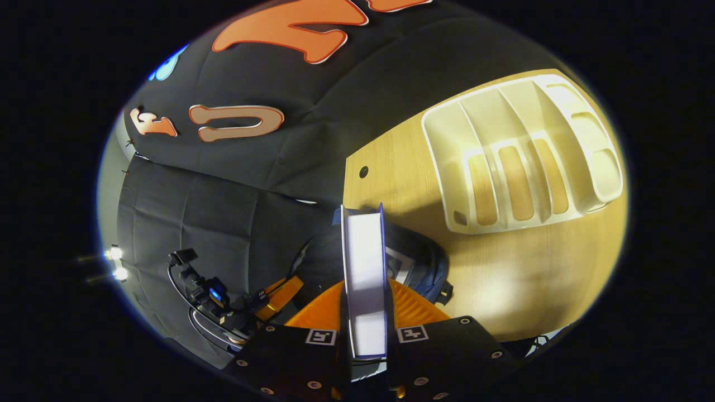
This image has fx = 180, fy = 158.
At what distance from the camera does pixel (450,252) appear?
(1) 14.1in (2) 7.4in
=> 1
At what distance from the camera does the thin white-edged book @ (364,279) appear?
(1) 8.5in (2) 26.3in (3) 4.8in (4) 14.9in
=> 3
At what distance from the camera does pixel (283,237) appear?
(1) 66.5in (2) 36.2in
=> 2
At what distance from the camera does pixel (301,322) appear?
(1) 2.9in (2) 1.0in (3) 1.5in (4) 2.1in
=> 1
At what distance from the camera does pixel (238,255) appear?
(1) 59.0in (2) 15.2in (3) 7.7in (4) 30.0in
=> 4
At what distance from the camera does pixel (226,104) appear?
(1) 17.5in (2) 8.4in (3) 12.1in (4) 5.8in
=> 3
